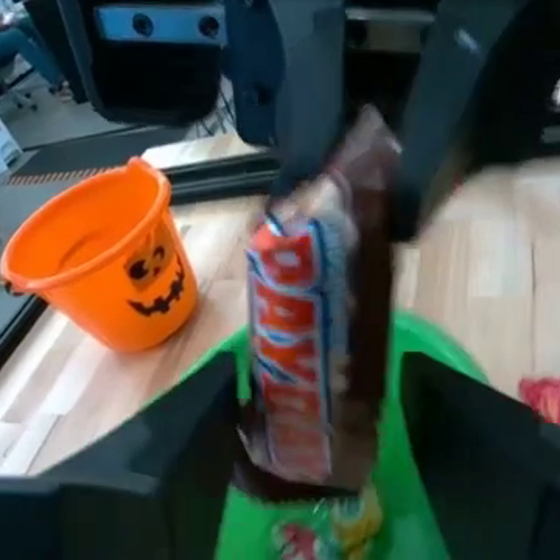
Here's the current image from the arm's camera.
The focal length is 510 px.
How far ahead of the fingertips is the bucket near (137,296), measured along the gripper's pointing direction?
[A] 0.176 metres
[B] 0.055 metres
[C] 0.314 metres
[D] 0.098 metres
C
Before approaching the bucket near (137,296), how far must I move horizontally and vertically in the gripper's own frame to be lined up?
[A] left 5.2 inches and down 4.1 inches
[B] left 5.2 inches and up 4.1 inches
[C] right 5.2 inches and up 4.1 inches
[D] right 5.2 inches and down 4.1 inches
A
